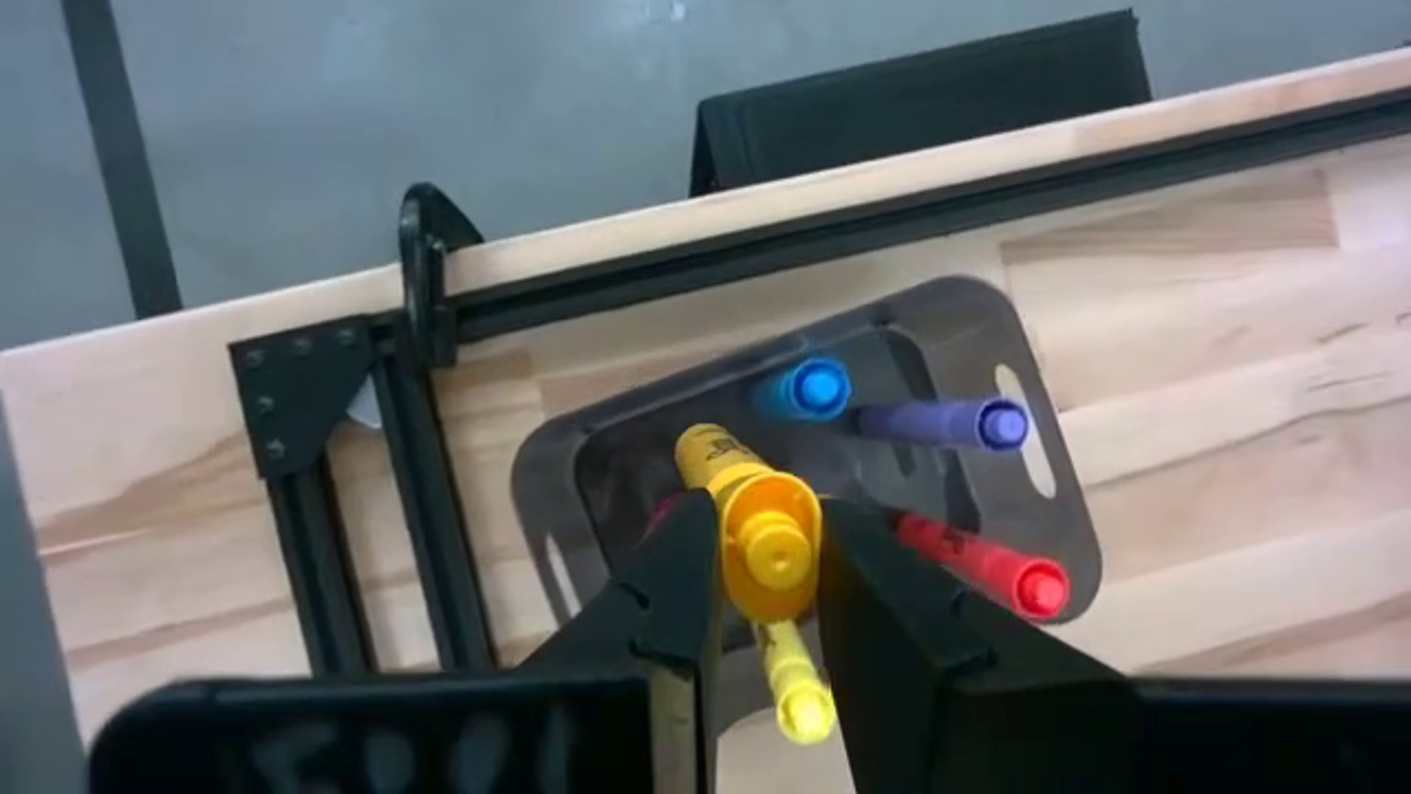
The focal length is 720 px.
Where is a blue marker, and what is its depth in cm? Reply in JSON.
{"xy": [801, 395], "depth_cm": 21.9}
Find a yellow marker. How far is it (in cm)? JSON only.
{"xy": [766, 499], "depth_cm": 10.4}
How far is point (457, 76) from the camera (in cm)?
115.7
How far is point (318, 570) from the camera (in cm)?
30.8
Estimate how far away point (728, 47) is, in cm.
117.5
